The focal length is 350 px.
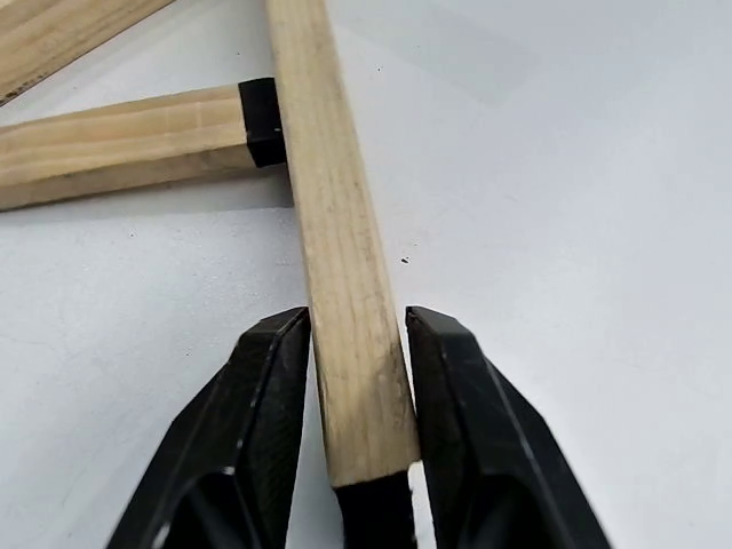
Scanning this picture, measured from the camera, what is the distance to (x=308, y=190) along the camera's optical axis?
10.4cm

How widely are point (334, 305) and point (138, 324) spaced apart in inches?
2.58

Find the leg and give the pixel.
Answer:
(339,263)

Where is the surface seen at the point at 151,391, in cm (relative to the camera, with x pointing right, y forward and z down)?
(-6.3, 10.4, 2.8)

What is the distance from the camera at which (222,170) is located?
0.390 ft

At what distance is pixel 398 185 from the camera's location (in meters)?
0.13

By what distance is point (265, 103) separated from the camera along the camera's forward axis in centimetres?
11.9

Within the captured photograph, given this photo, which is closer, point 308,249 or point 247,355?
point 247,355

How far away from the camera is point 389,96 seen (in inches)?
5.52

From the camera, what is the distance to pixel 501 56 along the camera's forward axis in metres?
0.15

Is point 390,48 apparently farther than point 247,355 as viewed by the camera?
Yes

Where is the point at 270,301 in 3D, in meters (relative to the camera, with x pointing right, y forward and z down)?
(-0.030, 0.114, 0.002)

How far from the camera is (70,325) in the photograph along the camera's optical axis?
10.8 centimetres

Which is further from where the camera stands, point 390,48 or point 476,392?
point 390,48

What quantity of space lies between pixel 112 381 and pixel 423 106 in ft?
0.48

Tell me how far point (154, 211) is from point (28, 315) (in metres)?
0.05

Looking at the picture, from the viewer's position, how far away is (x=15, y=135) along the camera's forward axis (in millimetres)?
111

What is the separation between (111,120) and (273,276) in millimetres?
73
